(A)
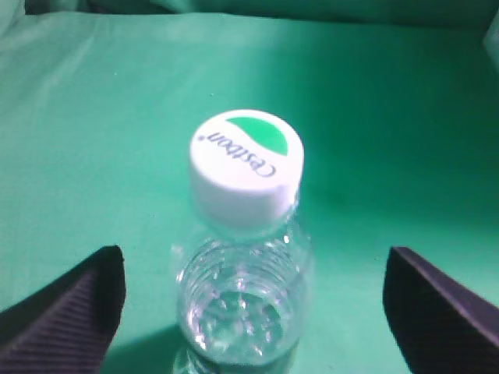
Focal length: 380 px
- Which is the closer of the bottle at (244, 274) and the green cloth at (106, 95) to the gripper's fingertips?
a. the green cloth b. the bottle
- b.
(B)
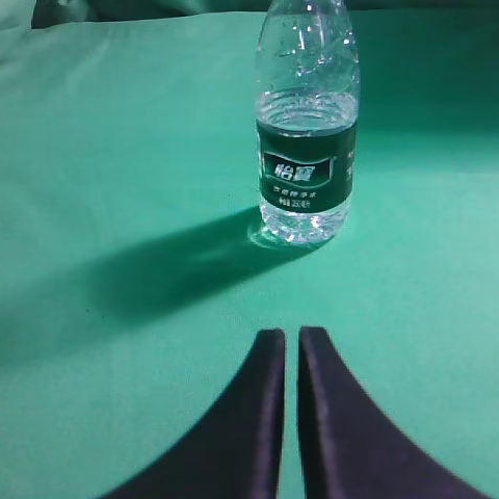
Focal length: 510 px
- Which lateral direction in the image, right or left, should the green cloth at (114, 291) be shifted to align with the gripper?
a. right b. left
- a.
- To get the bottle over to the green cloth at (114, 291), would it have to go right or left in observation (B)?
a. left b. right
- a.
